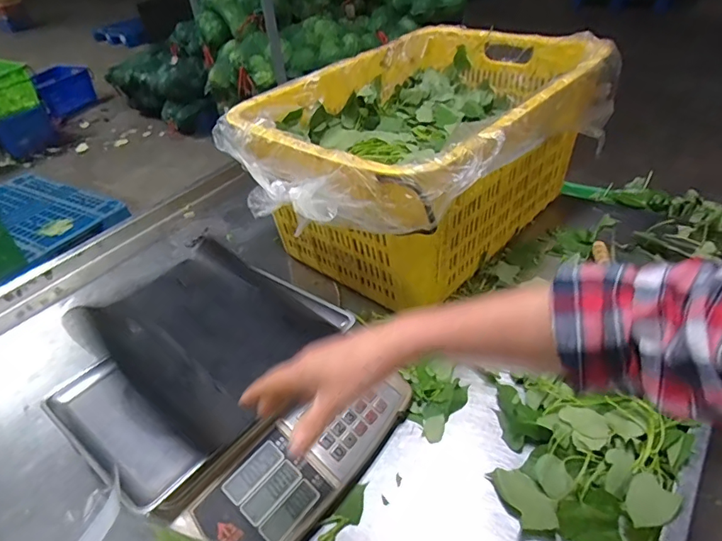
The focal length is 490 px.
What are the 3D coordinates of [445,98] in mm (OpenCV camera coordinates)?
(186, -376, 1064)

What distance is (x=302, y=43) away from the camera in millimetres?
2220

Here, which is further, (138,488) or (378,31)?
(378,31)

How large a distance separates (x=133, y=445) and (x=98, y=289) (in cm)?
49.3

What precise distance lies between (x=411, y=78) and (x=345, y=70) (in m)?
0.20

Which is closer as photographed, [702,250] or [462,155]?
[462,155]

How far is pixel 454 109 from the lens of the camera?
3.482 ft

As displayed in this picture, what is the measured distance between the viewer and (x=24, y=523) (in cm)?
60.5

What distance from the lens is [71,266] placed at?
38.83 inches

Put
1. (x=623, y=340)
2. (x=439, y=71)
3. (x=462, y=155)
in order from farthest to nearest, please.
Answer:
(x=439, y=71) → (x=462, y=155) → (x=623, y=340)

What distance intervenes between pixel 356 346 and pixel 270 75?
1.98 m

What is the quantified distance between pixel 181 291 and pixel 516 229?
0.60 metres

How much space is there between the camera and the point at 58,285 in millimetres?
973

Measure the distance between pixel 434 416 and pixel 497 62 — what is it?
28.11 inches

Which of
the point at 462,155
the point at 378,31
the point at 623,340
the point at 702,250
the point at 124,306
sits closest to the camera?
the point at 623,340

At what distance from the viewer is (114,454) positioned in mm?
549

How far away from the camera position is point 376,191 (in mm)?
604

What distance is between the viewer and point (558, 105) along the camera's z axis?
78.7 centimetres

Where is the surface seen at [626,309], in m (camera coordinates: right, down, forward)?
(0.176, 0.026, 0.322)

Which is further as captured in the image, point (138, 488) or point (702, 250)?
point (702, 250)

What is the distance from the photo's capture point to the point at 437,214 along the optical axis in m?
0.60

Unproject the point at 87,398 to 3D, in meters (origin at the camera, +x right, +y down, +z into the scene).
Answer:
(-0.342, 0.160, 0.609)

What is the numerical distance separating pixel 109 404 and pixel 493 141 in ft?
1.91
